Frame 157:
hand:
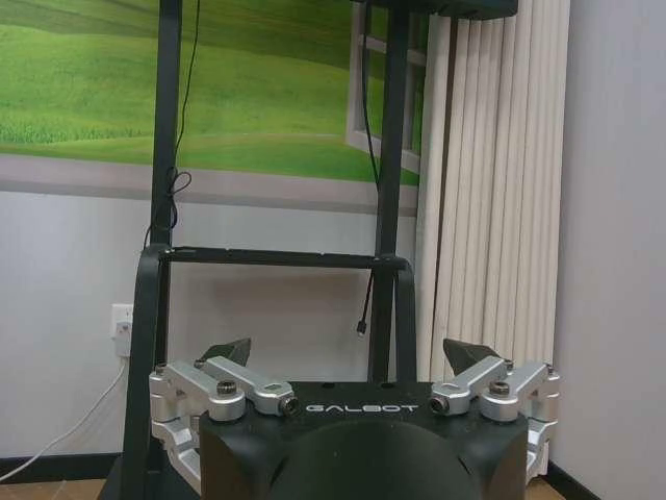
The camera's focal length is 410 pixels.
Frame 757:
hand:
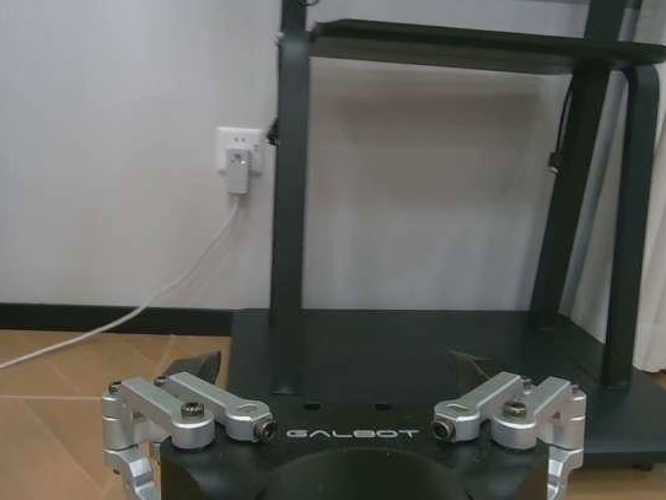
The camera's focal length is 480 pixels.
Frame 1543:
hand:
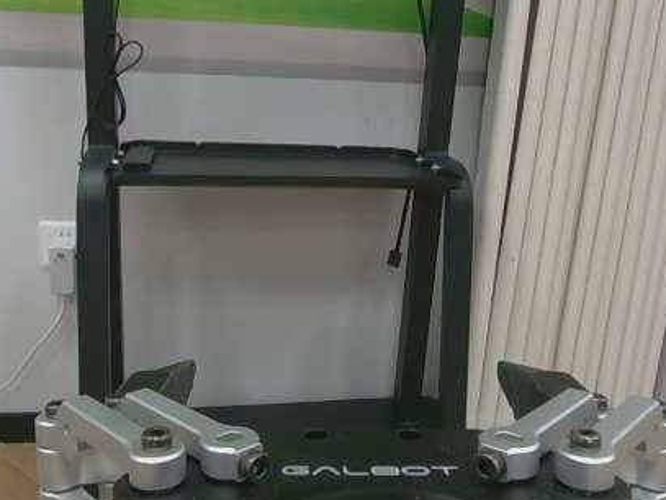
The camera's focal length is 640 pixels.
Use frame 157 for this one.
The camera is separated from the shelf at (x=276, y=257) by 755 millimeters.
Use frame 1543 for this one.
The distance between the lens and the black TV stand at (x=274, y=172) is 821 millimeters.
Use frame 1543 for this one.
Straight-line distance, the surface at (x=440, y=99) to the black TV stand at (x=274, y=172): 334 millimeters.
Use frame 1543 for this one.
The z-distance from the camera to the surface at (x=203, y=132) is 1069 millimeters.
